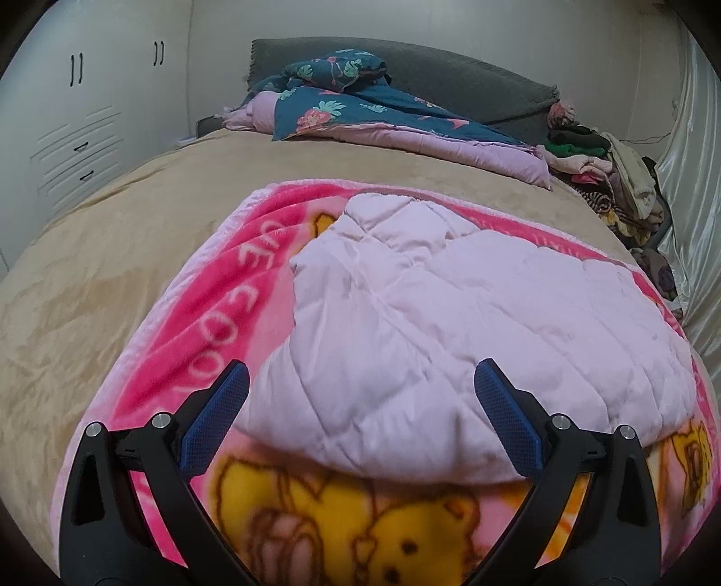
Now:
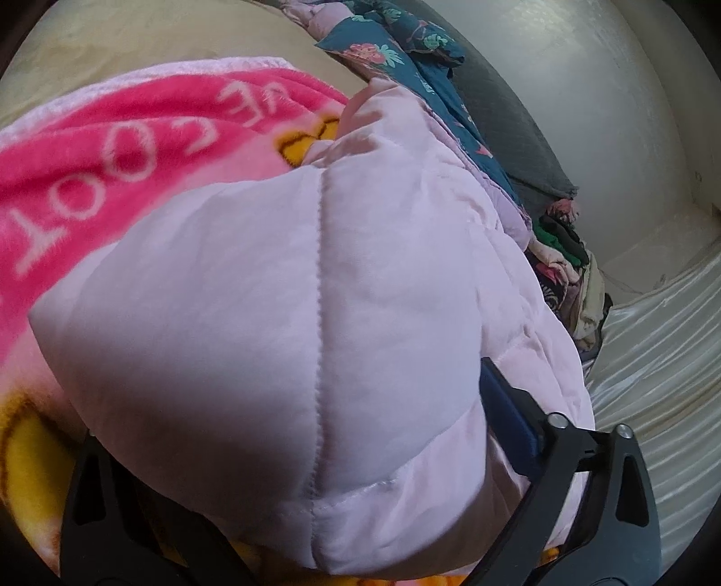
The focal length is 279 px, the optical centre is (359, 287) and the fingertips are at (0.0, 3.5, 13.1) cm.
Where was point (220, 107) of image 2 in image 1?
[245, 268]
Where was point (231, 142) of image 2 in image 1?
[267, 287]
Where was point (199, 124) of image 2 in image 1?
[243, 291]
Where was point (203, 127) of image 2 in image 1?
[247, 291]
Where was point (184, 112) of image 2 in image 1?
[229, 286]
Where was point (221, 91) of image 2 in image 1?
[239, 258]
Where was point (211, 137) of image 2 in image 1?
[254, 293]
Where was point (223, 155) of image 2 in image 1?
[268, 297]
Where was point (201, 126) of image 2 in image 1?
[245, 292]
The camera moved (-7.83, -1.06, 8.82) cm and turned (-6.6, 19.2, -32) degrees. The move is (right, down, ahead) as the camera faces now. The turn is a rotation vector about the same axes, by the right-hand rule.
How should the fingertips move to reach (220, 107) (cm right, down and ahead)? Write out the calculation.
Same point in image 1: (245, 268)
Lens distortion: too large to triangulate
Estimated depth ≈ 16.6 cm
Right of the camera ≈ -11.0 cm
Down from the camera ≈ -14.2 cm
From the fingertips = (right, down, depth) - fingertips = (-11.0, -14.2, 16.6) - (0.0, 3.5, 13.1) = (-11.0, -17.7, 3.5) cm
Between the fingers? no
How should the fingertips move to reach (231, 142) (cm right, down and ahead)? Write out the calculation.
Same point in image 1: (267, 287)
Lens distortion: too large to triangulate
Estimated depth ≈ 16.1 cm
Right of the camera ≈ -9.0 cm
Down from the camera ≈ -10.2 cm
From the fingertips = (right, down, depth) - fingertips = (-9.0, -10.2, 16.1) - (0.0, 3.5, 13.1) = (-9.0, -13.7, 3.0) cm
Between the fingers? no
